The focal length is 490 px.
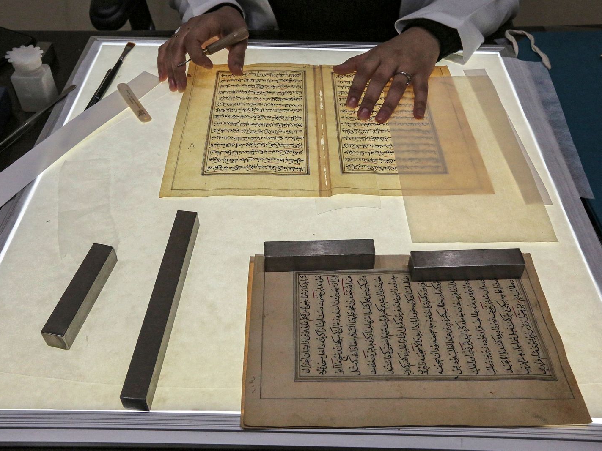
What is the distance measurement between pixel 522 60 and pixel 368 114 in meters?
0.43

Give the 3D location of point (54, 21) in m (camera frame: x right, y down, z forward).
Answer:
(-1.23, -1.02, 2.42)

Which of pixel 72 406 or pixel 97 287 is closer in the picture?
pixel 72 406

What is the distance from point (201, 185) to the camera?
0.80m

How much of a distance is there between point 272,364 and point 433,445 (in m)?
0.20

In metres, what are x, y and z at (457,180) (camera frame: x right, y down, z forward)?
(0.26, -0.08, 0.81)

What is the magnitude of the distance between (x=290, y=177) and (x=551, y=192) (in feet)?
1.41

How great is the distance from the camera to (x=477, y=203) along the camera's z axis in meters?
0.77

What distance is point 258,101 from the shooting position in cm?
97

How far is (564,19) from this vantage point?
2.39 m

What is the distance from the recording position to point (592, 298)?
659 millimetres

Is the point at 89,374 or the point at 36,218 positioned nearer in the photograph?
the point at 89,374

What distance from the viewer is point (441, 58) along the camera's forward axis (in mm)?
1077

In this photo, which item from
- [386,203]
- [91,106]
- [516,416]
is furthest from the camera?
[91,106]

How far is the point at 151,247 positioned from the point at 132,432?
0.27 meters

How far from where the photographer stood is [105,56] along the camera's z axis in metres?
1.09

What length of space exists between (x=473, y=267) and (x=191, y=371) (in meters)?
0.39

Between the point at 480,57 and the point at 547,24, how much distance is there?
1.60 meters

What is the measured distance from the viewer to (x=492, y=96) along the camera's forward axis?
0.97 m

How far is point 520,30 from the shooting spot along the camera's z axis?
117cm

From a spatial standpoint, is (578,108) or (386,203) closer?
(386,203)

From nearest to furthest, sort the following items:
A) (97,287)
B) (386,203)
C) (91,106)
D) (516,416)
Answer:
(516,416), (97,287), (386,203), (91,106)

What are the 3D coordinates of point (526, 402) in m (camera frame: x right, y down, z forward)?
(0.25, 0.20, 0.55)
